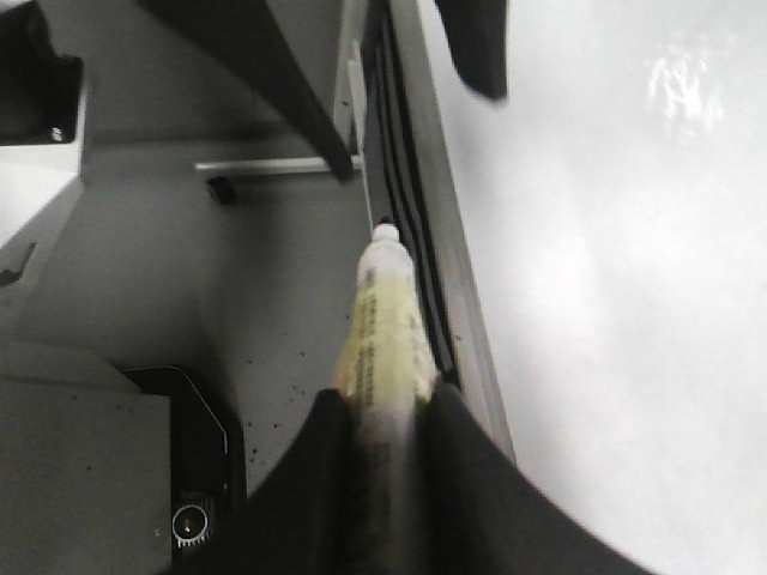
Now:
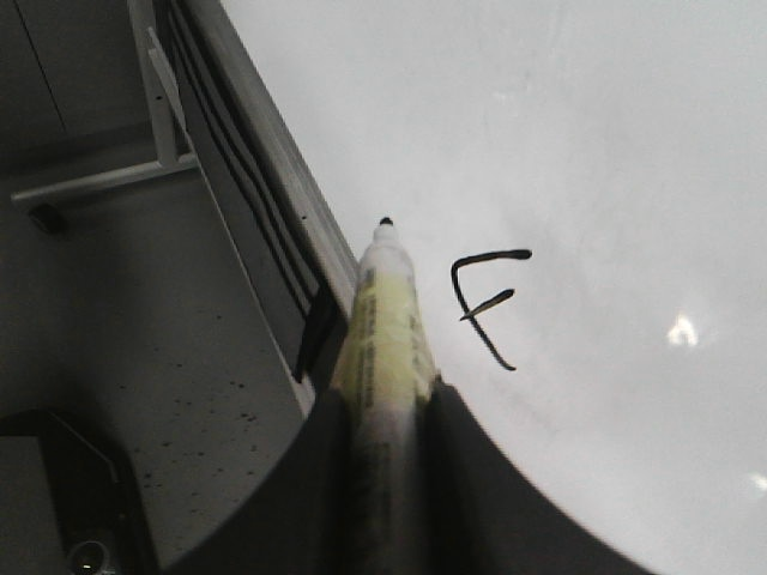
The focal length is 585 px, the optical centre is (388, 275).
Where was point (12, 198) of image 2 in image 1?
[195, 166]
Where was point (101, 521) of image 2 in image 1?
[206, 488]
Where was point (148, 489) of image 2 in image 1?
[251, 464]
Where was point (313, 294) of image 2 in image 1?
[451, 370]
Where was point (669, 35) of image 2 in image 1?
out of view
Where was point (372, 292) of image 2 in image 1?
moved
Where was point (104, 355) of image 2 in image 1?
[242, 328]
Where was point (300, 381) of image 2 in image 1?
hidden
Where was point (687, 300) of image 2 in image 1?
out of view
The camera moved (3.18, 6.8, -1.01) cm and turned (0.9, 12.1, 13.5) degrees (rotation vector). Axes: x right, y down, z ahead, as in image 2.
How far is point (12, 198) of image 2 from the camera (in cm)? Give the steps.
Match in image 1: (195, 166)
Lens distortion: small
With the camera's turn undone = (195, 166) rotated by (-0.9, -12.1, -13.5) degrees = (25, 233)
Disparity in y = 233 - 198 = 35 px
Pixels from centre = 233 - 275 = -42 px
Depth = (focal length × move down - pixels from centre × move ahead) / disparity = (585 × 6.8 - (-42) × (-1.01)) / 35 = (3978 - 42.42) / 35 = 3935.58 / 35 = 112.4 cm
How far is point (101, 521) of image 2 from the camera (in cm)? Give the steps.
Match in image 1: (206, 488)
Lens distortion: small
With the camera's turn undone = (206, 488) rotated by (-0.9, -12.1, -13.5) degrees = (122, 572)
Disparity in y = 572 - 521 = 51 px
Pixels from centre = 572 - 275 = 297 px
Depth = (focal length × move down - pixels from centre × move ahead) / disparity = (585 × 6.8 - 297 × (-1.01)) / 51 = (3978 - (-299.97)) / 51 = 4277.97 / 51 = 83.9 cm
